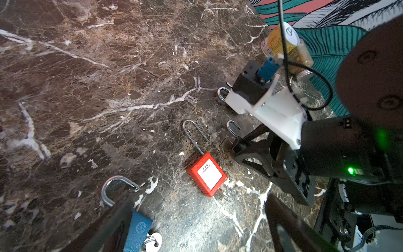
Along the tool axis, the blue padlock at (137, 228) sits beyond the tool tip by 3.0 centimeters.
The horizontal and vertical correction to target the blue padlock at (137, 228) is 6.5 centimeters left and 8.2 centimeters down.
